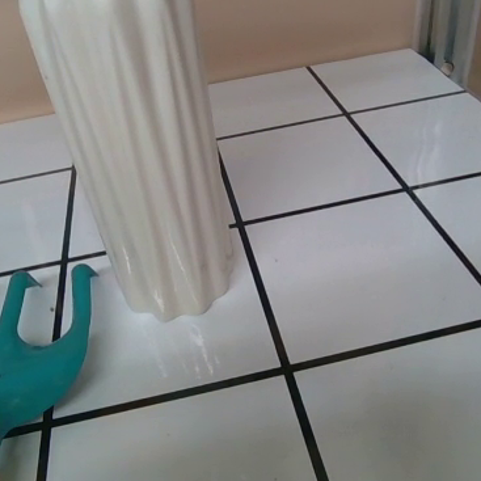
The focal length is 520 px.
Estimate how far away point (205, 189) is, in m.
0.208
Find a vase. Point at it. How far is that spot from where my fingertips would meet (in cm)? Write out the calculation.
Where the fingertips would meet: pixel (244, 406), depth: about 9.3 cm
Vase: pixel (129, 118), depth: about 17.6 cm
Ahead = object depth - fingertip depth = 17.6 - 9.3 = 8.3 cm
Right of the fingertips: about -3.7 cm
Down from the fingertips: about -6.7 cm
Distance = sqrt(ahead^2 + right^2 + down^2) = sqrt(8.3^2 + (-3.7)^2 + (-6.7)^2) = 11.3 cm
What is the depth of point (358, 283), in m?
0.247
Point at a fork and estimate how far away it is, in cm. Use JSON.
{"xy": [11, 342], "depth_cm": 21.5}
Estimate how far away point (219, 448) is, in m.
0.190
